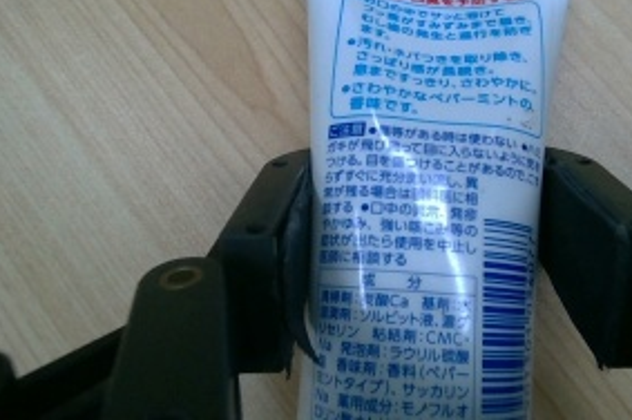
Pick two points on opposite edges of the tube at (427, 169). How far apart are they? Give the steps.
Real size ≈ 3.9 cm
Edge pixels: (311, 169), (541, 169)
Size in the image = 541 - 311 = 230 px
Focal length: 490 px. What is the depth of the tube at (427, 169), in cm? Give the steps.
Depth = focal length × real size / size in the image = 490 × 3.9 / 230 = 8.3 cm
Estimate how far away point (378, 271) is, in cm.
7.5
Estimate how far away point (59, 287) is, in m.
0.108
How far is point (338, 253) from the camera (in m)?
0.077
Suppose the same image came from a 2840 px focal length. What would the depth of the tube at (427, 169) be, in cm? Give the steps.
Depth = focal length × real size / size in the image = 2840 × 3.9 / 230 = 48.2 cm
